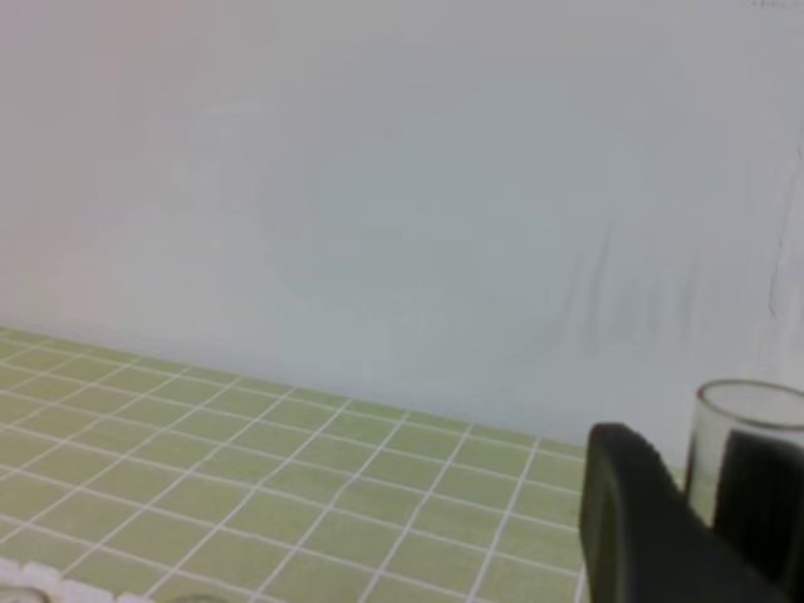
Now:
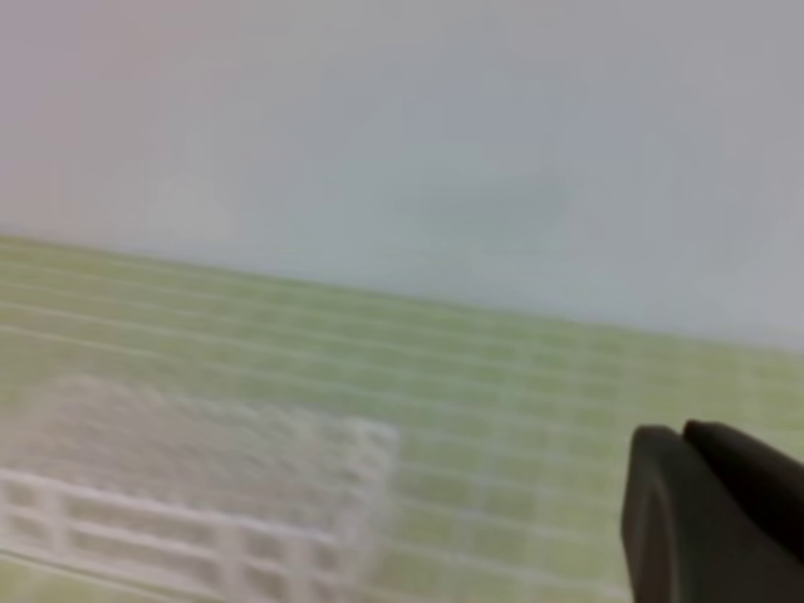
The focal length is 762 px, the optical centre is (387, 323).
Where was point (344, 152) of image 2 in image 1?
[516, 174]
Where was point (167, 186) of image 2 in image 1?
[250, 222]
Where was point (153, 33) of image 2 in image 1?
[252, 0]
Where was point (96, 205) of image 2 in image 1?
[151, 247]
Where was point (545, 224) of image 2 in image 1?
out of view
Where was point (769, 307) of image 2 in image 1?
out of view
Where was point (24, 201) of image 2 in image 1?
[59, 240]
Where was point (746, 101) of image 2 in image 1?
out of view
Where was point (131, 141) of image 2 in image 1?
[207, 158]
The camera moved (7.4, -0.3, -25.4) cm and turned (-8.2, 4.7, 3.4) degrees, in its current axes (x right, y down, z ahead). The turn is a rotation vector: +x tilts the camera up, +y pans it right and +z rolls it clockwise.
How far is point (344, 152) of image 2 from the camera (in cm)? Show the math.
Same point in image 1: (516, 174)
Lens distortion: small
With the camera's turn undone = (516, 174) rotated by (8.2, -4.7, -3.4) degrees = (444, 53)
Parallax in x = 444 − 344 = 100 px
Pixels from centre = 444 − 387 = 57 px
Depth = (focal length × move right − pixels from centre × move ahead) / parallax = (762 × 7.4 − 57 × (-25.4)) / 100 = (5638.8 − (-1447.8)) / 100 = 7086.6 / 100 = 70.9 cm
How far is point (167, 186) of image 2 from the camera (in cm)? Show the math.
Same point in image 1: (250, 222)
Lens distortion: small
With the camera's turn undone = (250, 222) rotated by (8.2, -4.7, -3.4) degrees = (170, 116)
Parallax in y = 116 − 186 = -70 px
Pixels from centre = 116 − 323 = -207 px
Depth = (focal length × move down − pixels from centre × move ahead) / parallax = (762 × (-0.3) − (-207) × (-25.4)) / (-70) = (-228.6 − 5257.8) / (-70) = -5486.4 / (-70) = 78.4 cm
